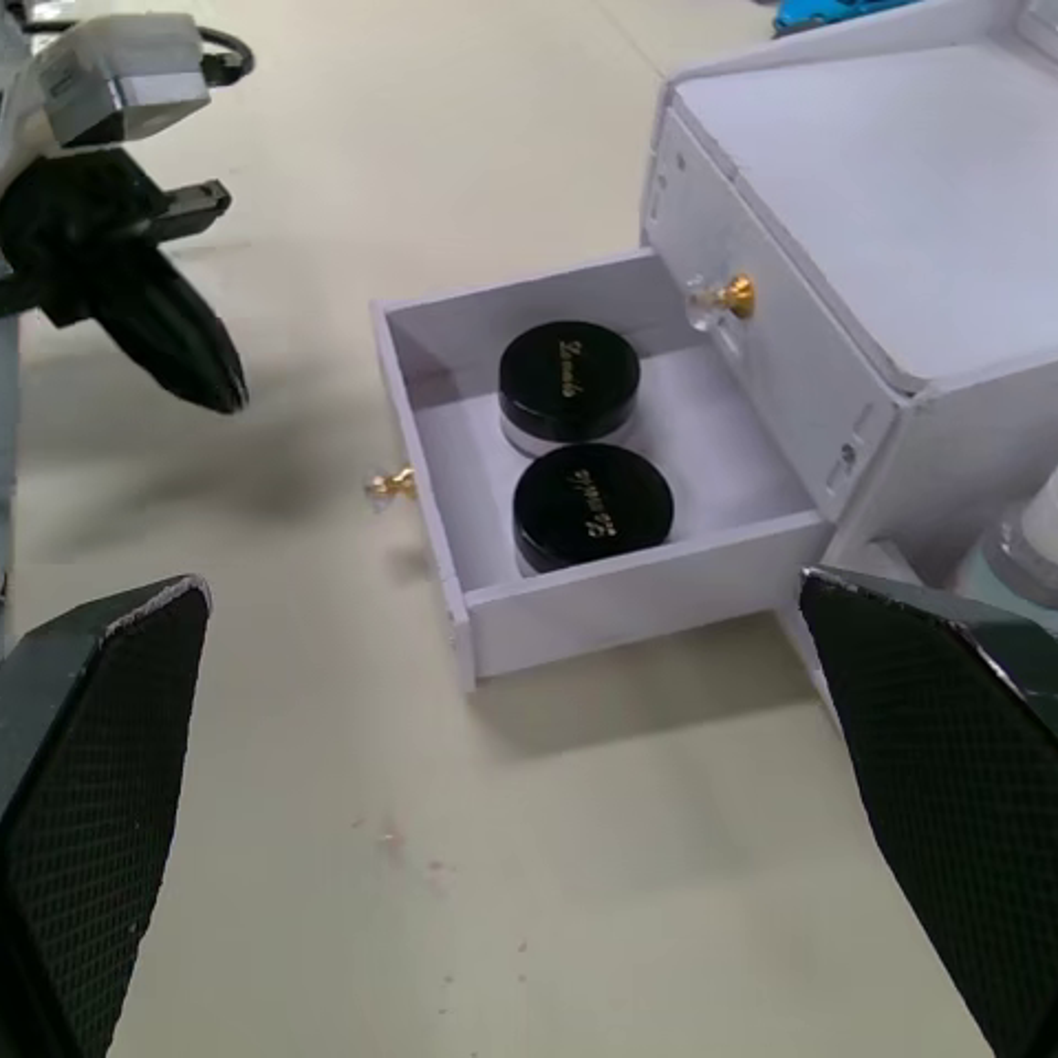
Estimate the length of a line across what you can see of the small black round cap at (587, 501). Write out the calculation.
Real size ≈ 5.2 cm
Opposite edges: (515, 518), (667, 483)
Apparent size = √((667 − 515)² + (518 − 483)²) = 156 px
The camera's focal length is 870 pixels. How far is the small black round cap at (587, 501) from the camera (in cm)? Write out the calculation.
Distance from the camera = focal length × real size / apparent size = 870 × 5.2 / 156 = 29.0 cm
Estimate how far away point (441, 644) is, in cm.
30.6
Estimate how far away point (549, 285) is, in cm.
33.3
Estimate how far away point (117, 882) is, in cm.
7.3
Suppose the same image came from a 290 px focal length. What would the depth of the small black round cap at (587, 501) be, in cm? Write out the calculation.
Distance from the camera = focal length × real size / apparent size = 290 × 5.2 / 156 = 9.7 cm
